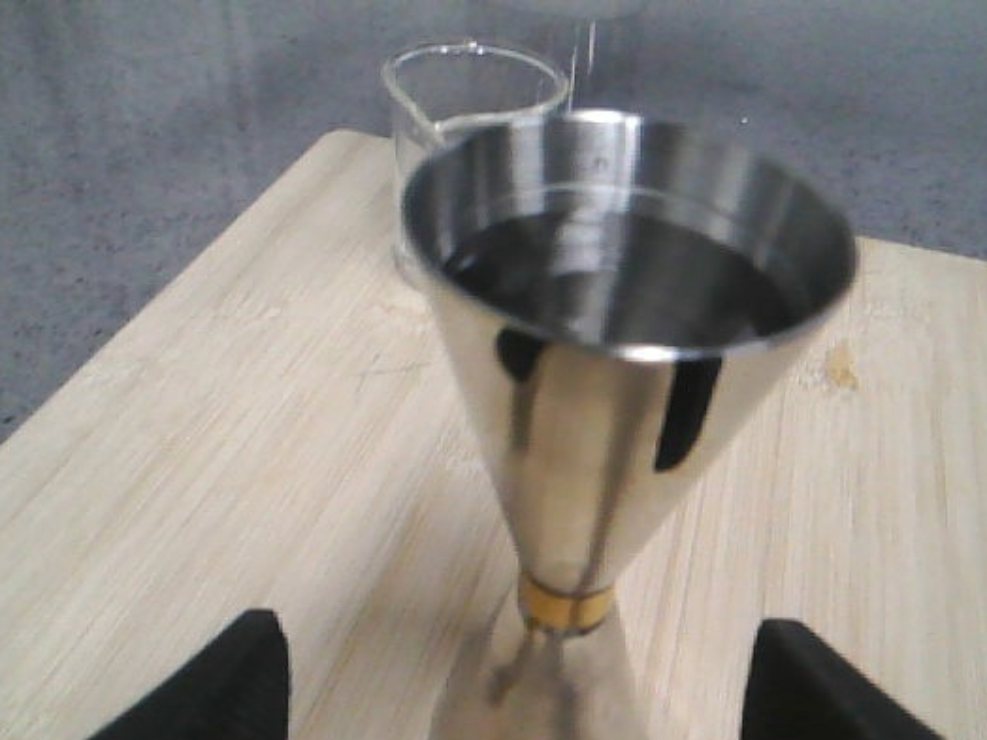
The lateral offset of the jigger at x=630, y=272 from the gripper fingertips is 0.6 inches to the right.
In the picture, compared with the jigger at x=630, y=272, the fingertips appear lower.
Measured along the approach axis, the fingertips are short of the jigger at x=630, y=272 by 0.7 inches.
